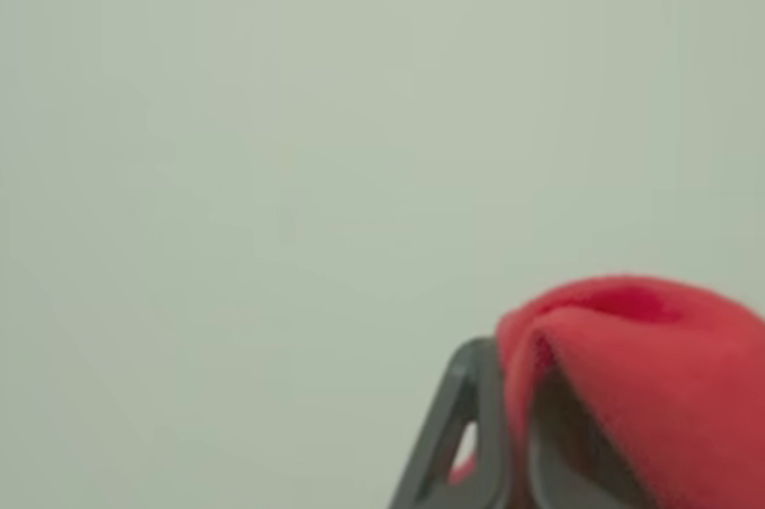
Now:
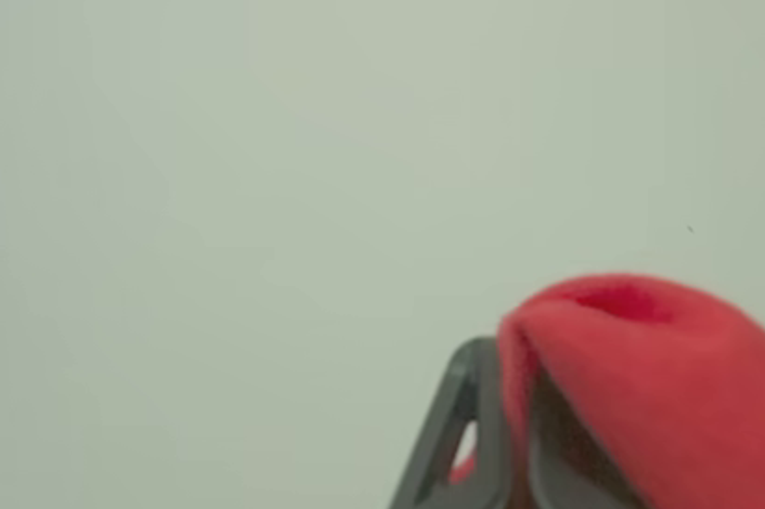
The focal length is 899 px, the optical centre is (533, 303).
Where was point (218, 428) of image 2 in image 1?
[230, 403]
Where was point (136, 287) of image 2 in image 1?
[145, 260]
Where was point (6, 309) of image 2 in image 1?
[13, 283]
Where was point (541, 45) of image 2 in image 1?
[556, 13]
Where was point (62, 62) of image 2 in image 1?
[67, 30]
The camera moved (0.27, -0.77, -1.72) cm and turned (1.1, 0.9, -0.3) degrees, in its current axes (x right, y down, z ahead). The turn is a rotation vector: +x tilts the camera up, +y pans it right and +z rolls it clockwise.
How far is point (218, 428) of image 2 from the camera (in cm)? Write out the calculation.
Match in image 1: (230, 403)
Lens distortion: small
With the camera's turn undone = (230, 403) rotated by (-1.1, -0.9, 0.3) degrees = (213, 419)
Parallax in y = 419 - 428 = -9 px, too small to triangulate
Depth: about 66.7 cm
